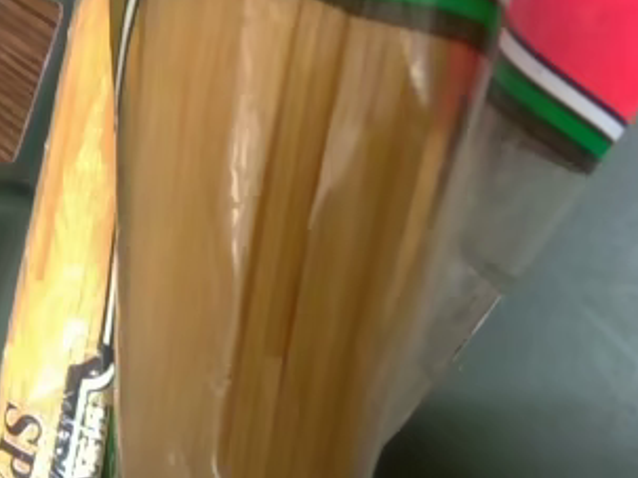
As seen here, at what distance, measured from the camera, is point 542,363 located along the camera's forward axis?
4.02 inches

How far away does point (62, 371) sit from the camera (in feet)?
0.288

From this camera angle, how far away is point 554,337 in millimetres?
102

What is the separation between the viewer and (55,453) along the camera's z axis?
0.289 ft

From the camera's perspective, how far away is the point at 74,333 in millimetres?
87

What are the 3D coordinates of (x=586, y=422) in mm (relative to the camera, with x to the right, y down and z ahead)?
(36, 25, 101)

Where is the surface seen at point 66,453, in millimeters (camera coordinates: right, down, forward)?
(-34, 29, 87)

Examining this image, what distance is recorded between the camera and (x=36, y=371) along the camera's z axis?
0.089 meters

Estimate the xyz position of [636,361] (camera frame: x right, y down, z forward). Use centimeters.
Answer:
(4.2, 1.7, 9.9)

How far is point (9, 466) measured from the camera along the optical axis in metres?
0.091

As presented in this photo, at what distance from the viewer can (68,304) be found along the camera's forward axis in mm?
87

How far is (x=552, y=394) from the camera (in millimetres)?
102
